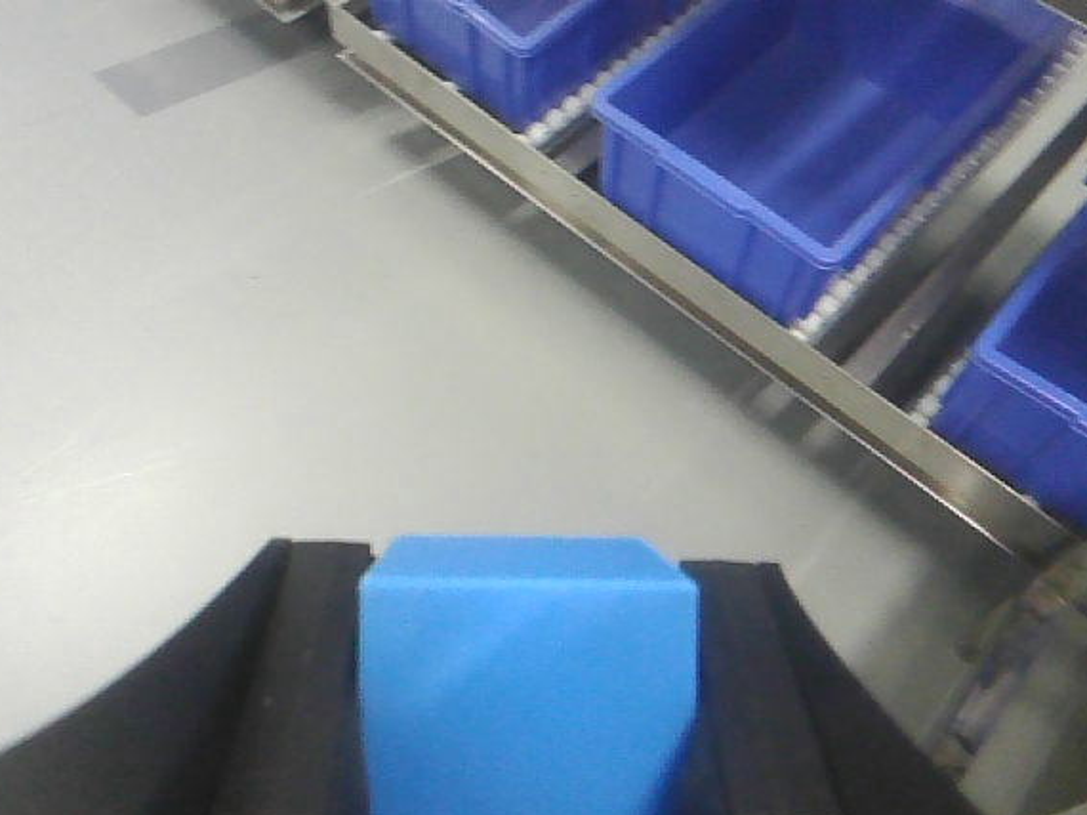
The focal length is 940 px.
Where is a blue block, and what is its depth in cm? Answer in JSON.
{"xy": [531, 663], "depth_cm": 10.4}
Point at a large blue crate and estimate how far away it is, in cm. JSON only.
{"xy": [1036, 405], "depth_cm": 89.3}
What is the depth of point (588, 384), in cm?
134.0
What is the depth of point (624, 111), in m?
1.173
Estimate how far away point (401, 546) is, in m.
0.117
